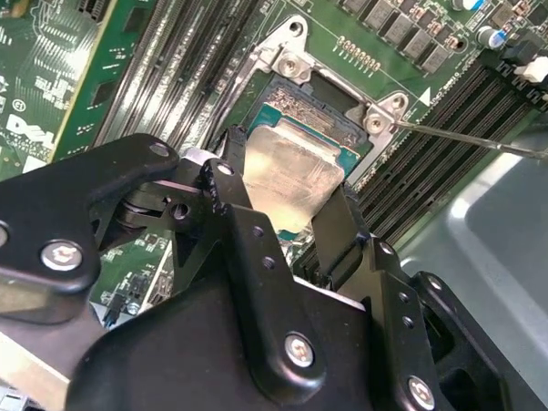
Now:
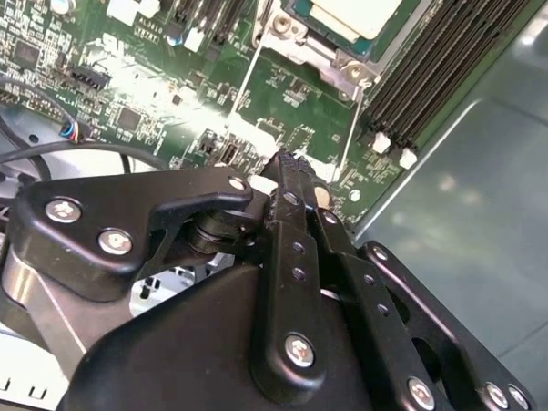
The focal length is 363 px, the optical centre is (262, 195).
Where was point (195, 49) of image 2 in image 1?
hidden
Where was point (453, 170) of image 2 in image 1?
hidden
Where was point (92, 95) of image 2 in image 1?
hidden
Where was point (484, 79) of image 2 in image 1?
[419, 237]
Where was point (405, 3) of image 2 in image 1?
hidden
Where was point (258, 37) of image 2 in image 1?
hidden
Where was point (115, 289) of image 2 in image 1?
on the gripper
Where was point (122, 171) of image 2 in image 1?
hidden
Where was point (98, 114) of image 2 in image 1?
hidden
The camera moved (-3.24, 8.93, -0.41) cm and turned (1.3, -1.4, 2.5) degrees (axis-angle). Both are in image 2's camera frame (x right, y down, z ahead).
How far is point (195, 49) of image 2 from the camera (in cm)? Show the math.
Same point in image 1: hidden, so can't triangulate
Depth by eye ≈ 17.1 cm
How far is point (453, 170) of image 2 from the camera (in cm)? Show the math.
Same point in image 1: hidden, so can't triangulate
Depth by eye ≈ 19.7 cm
